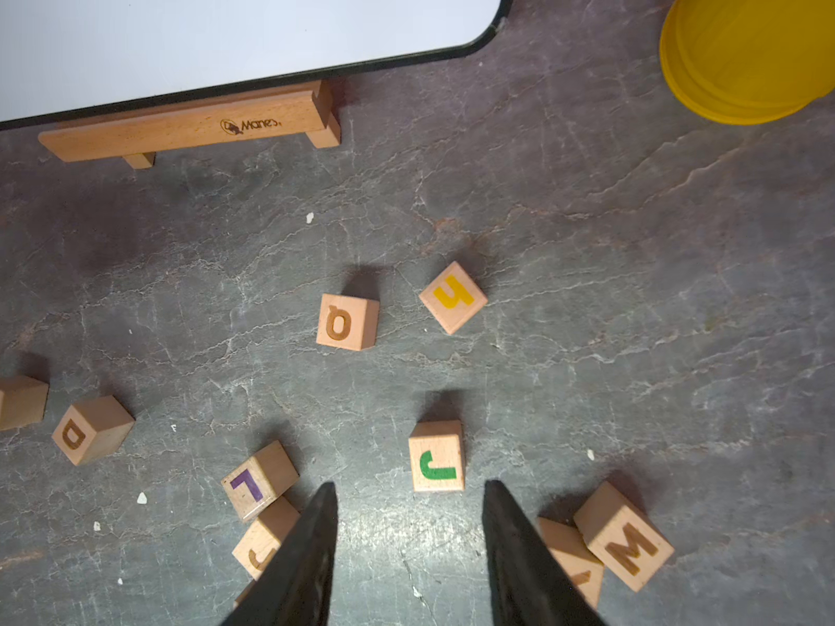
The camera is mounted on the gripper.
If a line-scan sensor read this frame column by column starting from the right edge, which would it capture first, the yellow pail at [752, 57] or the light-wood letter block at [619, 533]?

the yellow pail

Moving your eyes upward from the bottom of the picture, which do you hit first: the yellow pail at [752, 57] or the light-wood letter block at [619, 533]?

the light-wood letter block

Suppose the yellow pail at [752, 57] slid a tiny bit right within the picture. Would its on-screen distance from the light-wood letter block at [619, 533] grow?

yes

